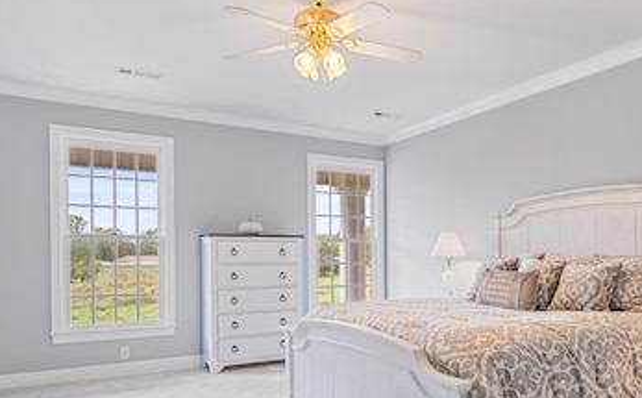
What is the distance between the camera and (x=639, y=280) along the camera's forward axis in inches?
131

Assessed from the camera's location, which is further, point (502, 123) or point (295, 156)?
point (295, 156)

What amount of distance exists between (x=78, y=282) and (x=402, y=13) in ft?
12.8

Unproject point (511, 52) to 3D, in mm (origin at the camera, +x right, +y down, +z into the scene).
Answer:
(1386, -1056, 4002)

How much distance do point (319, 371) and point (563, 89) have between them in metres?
2.89

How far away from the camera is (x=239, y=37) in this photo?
13.0 ft

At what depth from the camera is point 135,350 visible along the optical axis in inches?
223

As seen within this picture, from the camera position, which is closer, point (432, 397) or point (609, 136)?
point (432, 397)

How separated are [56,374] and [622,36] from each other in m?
5.31

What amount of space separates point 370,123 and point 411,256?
1.56 meters

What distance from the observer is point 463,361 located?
2.44 metres

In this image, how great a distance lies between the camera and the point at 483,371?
241 cm

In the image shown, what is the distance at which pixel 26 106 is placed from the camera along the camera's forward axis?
5.38 m

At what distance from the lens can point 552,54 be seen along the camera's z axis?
13.2 ft

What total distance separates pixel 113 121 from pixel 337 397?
11.8 ft

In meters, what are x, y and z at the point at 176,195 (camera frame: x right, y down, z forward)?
(-1.39, -0.03, 5.92)

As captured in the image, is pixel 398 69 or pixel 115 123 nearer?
pixel 398 69

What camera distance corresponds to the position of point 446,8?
329cm

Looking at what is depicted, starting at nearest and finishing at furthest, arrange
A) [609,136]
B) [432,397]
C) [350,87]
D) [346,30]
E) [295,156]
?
[432,397] → [346,30] → [609,136] → [350,87] → [295,156]

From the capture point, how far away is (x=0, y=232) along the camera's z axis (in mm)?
5233

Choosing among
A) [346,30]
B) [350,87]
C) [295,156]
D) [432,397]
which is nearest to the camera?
[432,397]

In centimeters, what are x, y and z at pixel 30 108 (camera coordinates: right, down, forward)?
(-248, -79, 539)

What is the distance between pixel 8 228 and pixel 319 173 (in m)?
3.06
